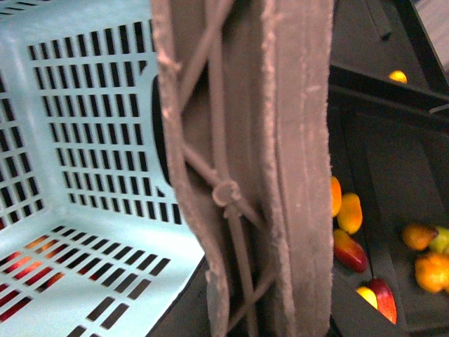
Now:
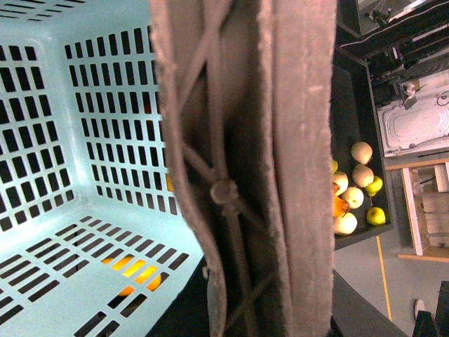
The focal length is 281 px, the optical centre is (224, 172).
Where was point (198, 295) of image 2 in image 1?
on the gripper
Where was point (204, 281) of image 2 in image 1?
on the gripper
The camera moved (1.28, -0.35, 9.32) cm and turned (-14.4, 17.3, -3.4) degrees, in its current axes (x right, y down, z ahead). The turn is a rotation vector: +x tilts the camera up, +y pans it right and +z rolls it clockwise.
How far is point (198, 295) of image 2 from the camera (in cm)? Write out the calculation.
Same point in image 1: it moves with the camera, so can't triangulate
Depth by eye ≈ 8.0 cm
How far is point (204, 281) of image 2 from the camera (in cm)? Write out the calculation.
Same point in image 1: it moves with the camera, so can't triangulate
Depth by eye ≈ 8.4 cm
